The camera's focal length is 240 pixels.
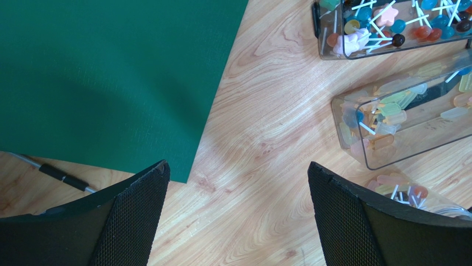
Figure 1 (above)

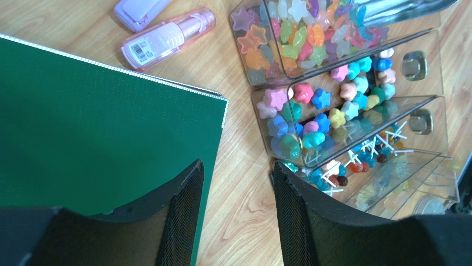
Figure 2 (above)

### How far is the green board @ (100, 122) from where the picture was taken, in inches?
6.6 inches

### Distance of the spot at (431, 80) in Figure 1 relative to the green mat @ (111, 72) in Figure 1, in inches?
14.9 inches

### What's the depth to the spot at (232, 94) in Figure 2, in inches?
9.3 inches

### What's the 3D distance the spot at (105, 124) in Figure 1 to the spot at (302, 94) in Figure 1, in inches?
9.0 inches

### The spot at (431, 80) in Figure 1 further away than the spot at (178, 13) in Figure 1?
yes

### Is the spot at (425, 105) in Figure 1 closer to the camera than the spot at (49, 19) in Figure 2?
no

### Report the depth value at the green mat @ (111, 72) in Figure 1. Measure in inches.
9.6 inches

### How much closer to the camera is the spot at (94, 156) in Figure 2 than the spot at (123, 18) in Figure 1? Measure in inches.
2.5 inches

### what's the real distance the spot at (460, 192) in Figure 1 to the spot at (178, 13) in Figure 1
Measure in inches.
18.0 inches

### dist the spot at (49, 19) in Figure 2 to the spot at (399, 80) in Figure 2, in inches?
15.3 inches

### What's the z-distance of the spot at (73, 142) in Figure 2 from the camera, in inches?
6.4 inches

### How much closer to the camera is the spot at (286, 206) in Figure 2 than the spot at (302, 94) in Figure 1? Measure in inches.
7.4 inches

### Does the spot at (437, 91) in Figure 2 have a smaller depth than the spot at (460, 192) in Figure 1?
yes

